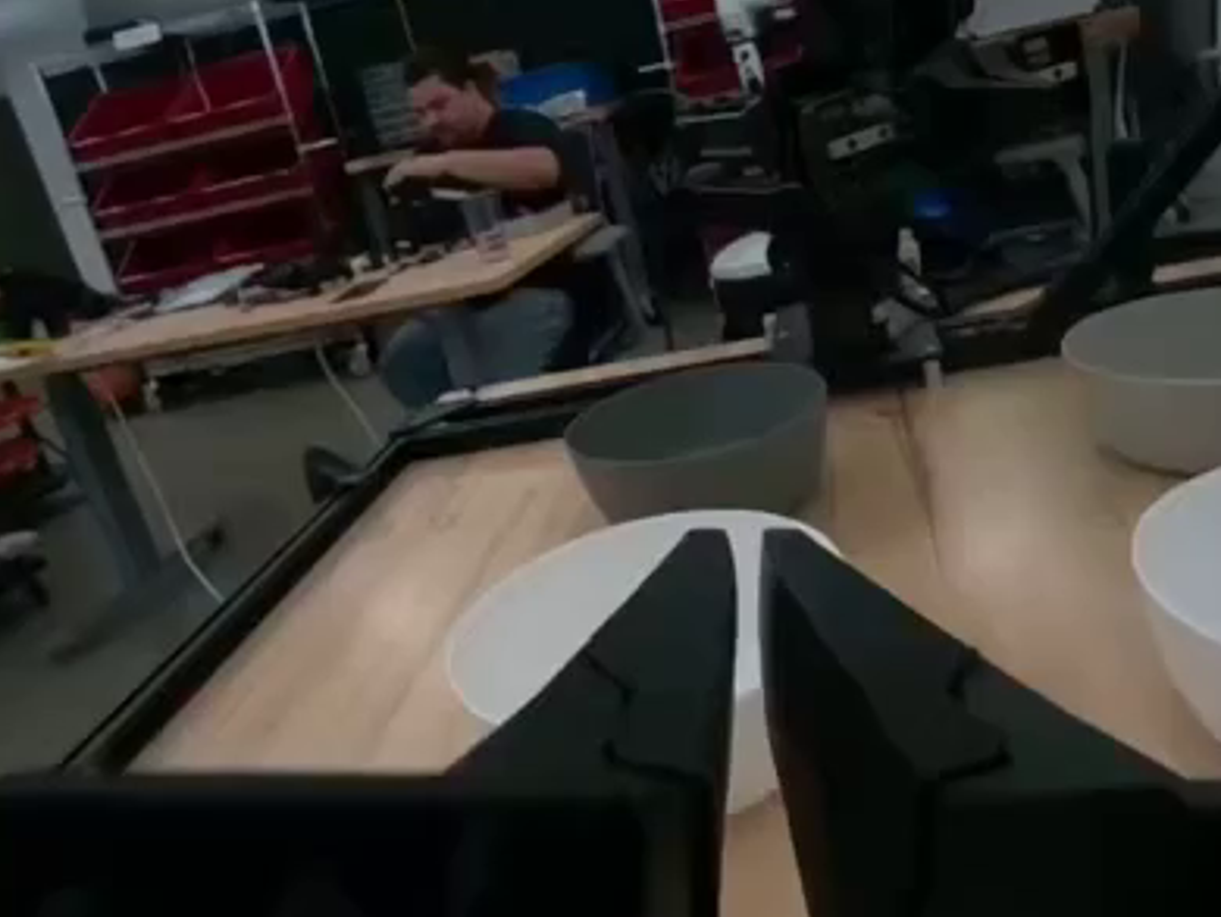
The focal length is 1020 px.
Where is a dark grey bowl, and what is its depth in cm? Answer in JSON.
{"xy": [737, 461], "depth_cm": 53.3}
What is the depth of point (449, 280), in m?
2.187
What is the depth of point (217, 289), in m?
2.810
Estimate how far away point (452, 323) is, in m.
2.624
